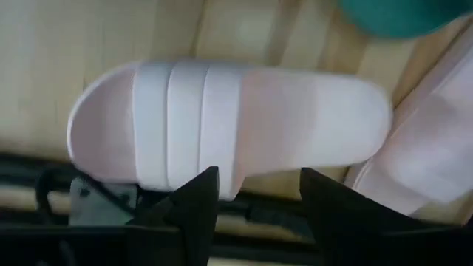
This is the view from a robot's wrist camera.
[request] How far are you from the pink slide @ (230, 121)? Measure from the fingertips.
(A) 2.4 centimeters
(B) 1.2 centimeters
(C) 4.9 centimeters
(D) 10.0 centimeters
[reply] C
